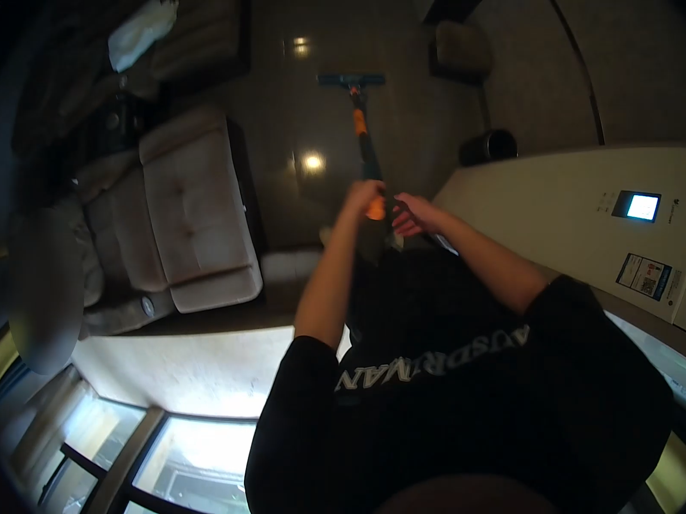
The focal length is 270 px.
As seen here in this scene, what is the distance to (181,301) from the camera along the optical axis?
3.507 feet

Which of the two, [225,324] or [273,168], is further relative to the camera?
[273,168]

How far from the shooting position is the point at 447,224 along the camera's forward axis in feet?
1.529

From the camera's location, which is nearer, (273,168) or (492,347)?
(492,347)

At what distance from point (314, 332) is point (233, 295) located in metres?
0.803

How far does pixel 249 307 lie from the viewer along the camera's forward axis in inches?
46.50

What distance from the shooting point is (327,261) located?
0.446 m

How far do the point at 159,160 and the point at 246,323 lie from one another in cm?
89.0

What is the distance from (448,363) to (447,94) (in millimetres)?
1523

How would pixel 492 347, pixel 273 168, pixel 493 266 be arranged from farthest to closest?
1. pixel 273 168
2. pixel 493 266
3. pixel 492 347

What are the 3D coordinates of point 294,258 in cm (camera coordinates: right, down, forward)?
(-22.5, 0.8, 121.0)

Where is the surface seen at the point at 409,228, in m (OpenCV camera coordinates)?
(0.153, -0.065, 0.596)

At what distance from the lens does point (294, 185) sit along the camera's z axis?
1.439 meters

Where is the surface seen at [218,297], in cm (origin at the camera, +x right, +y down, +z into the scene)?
(-55.5, 17.9, 107.7)

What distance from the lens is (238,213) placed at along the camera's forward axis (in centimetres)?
103.5

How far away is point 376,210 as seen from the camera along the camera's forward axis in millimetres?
523

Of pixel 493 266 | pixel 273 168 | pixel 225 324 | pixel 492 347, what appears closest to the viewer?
pixel 492 347

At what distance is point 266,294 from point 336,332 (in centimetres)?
86.2

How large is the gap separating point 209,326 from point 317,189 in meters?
0.984

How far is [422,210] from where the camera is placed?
50.5cm

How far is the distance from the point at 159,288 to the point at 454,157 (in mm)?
1715

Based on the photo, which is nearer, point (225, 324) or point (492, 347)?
point (492, 347)

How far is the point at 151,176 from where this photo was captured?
945mm
